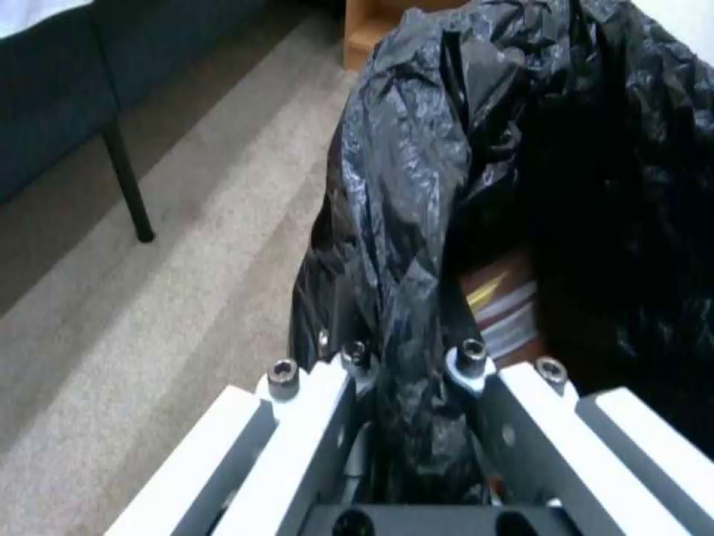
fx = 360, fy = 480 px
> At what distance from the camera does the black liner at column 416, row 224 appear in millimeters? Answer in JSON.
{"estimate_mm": 102}
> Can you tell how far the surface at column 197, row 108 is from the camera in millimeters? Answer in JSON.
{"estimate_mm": 894}
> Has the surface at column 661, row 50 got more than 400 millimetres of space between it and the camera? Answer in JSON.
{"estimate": false}
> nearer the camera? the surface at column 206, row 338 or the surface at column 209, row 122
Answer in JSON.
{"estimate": "surface at column 206, row 338"}
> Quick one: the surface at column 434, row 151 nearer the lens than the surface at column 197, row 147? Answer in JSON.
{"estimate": true}
